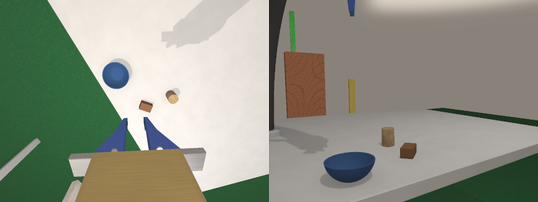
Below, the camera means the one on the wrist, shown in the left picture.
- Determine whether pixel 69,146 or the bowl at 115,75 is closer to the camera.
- The bowl at 115,75
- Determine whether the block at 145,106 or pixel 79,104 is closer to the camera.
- The block at 145,106
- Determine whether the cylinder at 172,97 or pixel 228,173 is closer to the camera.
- The cylinder at 172,97
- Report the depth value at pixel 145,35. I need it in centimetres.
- 40.4 centimetres
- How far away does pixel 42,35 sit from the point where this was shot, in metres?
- 0.970 metres
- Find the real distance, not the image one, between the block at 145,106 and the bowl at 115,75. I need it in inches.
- 6.2 inches
